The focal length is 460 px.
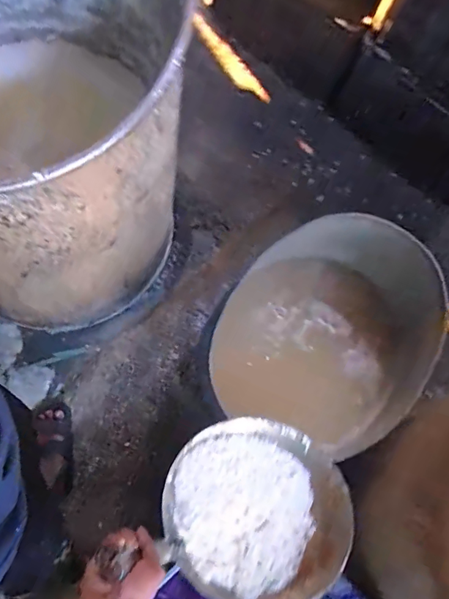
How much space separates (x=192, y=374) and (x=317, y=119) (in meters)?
1.098

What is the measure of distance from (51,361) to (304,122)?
1.324 m

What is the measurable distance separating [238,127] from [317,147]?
0.320m

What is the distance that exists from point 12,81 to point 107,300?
71.8 centimetres

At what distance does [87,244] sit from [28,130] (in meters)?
0.674

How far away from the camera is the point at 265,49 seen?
2.049m

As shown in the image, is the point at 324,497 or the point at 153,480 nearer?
the point at 324,497

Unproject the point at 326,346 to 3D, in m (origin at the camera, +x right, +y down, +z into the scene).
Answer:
(0.278, 0.157, 1.366)

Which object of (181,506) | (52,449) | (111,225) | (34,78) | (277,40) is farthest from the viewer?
(277,40)

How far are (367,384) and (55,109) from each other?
1.265 m

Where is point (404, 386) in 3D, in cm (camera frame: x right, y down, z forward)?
(46.7, 25.6, 128.8)

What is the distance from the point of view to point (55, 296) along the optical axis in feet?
4.273

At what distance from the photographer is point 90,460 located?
1378 mm

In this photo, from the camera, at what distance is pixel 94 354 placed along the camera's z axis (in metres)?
1.520

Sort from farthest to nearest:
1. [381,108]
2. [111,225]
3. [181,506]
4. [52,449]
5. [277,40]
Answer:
[277,40] → [381,108] → [52,449] → [111,225] → [181,506]

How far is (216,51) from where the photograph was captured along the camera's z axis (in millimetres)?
2053

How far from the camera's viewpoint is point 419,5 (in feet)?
5.228

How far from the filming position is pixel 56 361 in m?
1.477

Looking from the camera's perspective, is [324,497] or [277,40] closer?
[324,497]

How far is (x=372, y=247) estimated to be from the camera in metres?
1.389

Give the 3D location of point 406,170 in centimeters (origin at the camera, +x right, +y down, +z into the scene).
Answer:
(62.1, -41.7, 188.6)

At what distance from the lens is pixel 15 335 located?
4.790ft

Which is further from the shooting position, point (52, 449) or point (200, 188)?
point (200, 188)
